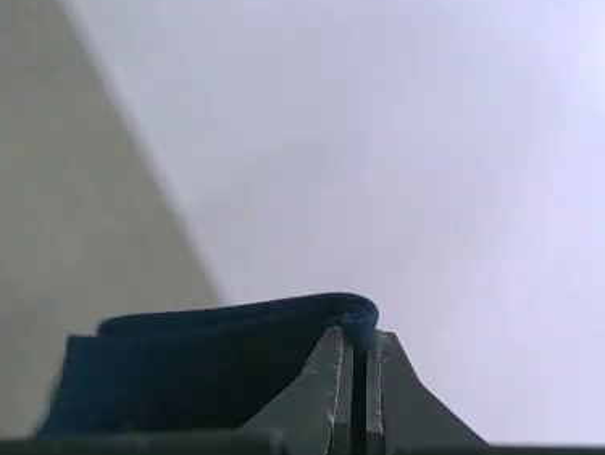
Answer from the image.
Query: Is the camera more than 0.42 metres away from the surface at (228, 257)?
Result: yes
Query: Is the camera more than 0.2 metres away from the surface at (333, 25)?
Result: yes
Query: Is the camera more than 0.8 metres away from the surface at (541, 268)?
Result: no
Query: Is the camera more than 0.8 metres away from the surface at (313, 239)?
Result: no
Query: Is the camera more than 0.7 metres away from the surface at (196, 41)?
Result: no
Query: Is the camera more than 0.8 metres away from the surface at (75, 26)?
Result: no
